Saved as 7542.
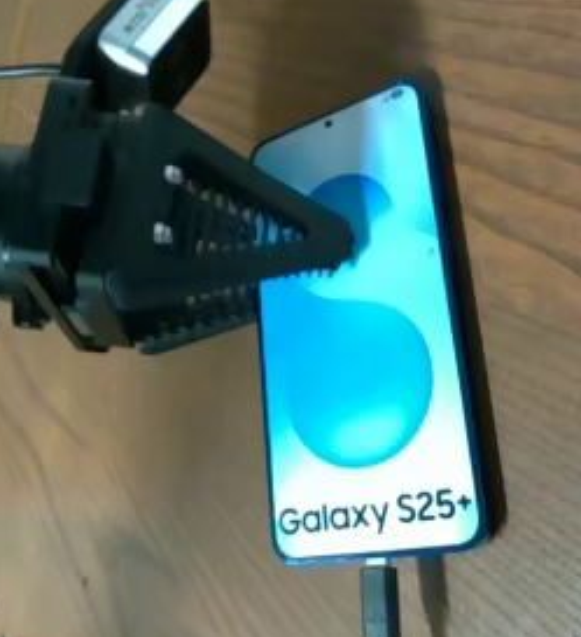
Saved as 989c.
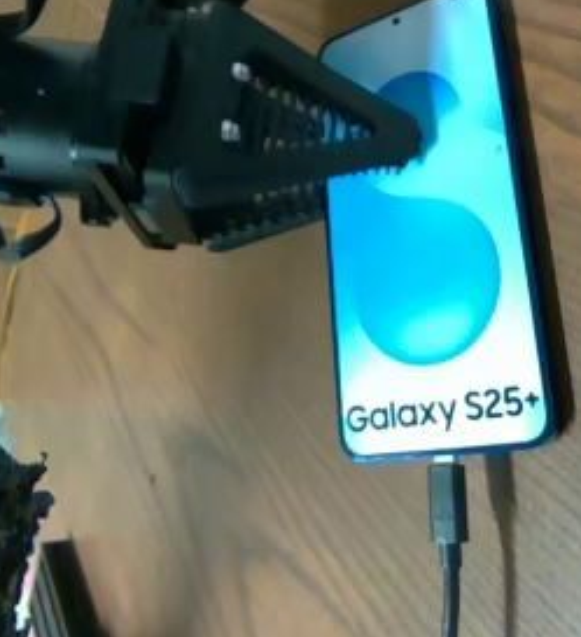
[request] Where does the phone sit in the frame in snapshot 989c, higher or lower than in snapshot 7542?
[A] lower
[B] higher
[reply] [B] higher
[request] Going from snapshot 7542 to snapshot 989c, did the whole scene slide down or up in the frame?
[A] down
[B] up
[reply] [B] up
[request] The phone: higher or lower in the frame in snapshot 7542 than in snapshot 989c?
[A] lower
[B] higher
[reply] [A] lower
